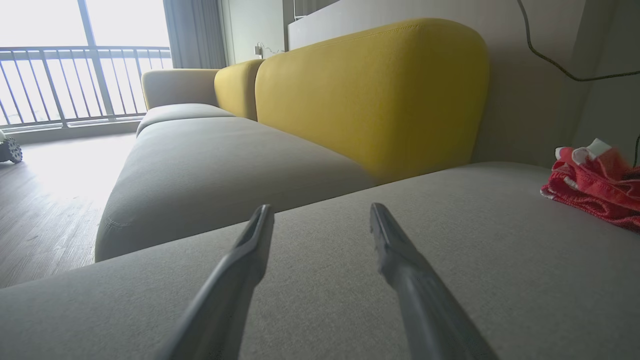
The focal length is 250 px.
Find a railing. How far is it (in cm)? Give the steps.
Pixel: (70, 84)
Edge pixels: (85, 46), (86, 121)
Span in the image = sqrt((86 - 85)**2 + (121 - 46)**2) = 75 px
True span ~ 84.9 cm
Depth = focal length * true span / span in the image = 250 * 84.9 / 75 = 283.0 cm
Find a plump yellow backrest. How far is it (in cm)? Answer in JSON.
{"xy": [376, 93], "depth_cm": 60.5}
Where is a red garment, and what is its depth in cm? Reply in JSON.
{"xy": [594, 180], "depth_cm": 30.0}
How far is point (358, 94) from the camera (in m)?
0.66
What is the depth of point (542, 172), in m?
0.47
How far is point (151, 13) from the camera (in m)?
2.83
